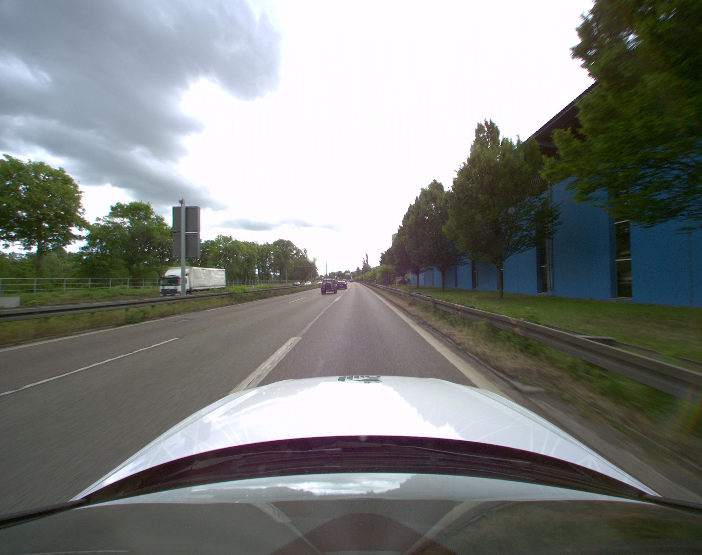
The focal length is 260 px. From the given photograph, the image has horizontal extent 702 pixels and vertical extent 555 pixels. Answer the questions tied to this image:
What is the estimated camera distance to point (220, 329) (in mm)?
8428

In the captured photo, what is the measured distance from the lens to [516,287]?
83.7 feet

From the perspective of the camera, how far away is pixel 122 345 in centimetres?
646

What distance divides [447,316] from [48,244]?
36.0 meters

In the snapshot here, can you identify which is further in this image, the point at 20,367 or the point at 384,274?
the point at 384,274

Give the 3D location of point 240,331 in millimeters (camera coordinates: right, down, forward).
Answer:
(-3513, 1683, 8027)

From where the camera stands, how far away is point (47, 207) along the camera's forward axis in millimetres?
23519

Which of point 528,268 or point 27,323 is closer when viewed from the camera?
point 27,323

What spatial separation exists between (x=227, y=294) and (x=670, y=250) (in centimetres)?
2544

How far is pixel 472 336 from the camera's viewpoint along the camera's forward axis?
19.9 ft

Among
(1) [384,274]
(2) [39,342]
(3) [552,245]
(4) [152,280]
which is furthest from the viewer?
(4) [152,280]

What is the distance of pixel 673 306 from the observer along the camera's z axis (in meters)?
12.3

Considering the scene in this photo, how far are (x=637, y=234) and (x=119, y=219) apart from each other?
5335 cm

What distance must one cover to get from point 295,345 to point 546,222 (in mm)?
19568

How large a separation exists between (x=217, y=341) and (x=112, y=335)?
412cm

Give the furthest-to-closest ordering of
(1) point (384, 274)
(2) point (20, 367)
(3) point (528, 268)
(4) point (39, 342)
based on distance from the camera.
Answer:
(1) point (384, 274), (3) point (528, 268), (4) point (39, 342), (2) point (20, 367)

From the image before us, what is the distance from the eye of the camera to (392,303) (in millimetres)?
15823

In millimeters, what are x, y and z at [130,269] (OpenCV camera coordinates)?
(-31390, -882, 36633)

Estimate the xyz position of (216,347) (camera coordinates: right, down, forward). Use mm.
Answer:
(-3277, 1644, 6171)

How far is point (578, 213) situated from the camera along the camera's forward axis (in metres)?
18.3

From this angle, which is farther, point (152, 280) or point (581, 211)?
point (152, 280)

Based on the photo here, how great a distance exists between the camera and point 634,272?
1454cm

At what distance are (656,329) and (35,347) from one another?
15966 millimetres
